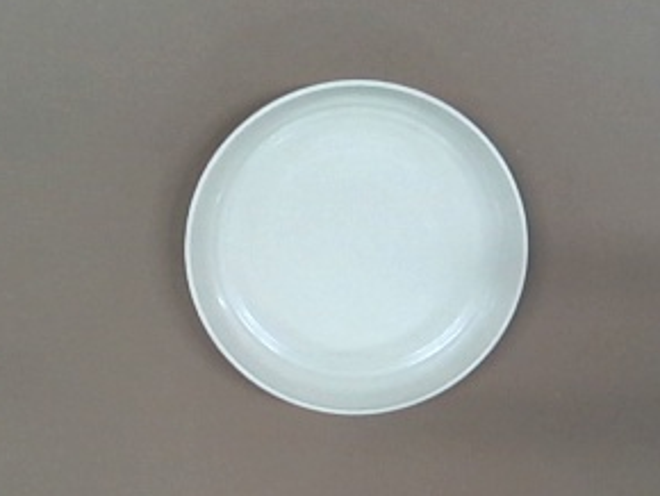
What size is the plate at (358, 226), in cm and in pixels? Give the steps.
Real size ≈ 19.8 cm
Edge pixels: (185, 246), (526, 246)
Size in pixels = 526 − 185 = 341 px
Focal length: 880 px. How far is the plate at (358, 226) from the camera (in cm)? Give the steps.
Distance from the camera = focal length × real size / size in pixels = 880 × 19.8 / 341 = 51.1 cm
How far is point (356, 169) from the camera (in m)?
0.511
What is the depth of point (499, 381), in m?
0.569
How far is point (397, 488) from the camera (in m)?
0.594
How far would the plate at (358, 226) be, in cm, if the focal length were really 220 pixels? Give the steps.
Distance from the camera = focal length × real size / size in pixels = 220 × 19.8 / 341 = 12.8 cm
